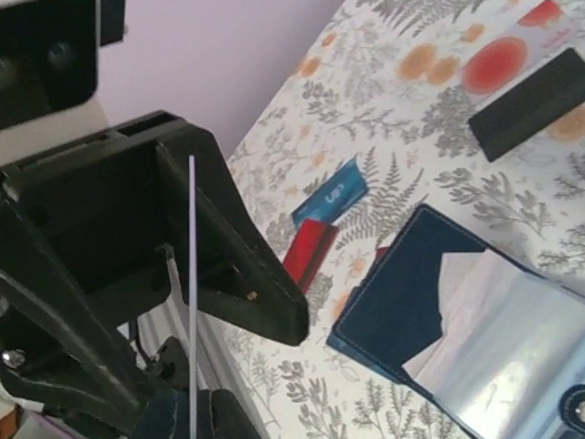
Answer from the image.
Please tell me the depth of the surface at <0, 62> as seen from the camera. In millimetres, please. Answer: 144
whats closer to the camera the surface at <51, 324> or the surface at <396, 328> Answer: surface at <51, 324>
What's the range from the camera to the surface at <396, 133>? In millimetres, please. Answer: 544
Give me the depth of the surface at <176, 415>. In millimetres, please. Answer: 79
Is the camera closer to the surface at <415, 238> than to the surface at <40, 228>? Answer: no
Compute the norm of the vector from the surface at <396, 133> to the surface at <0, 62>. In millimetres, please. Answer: 435
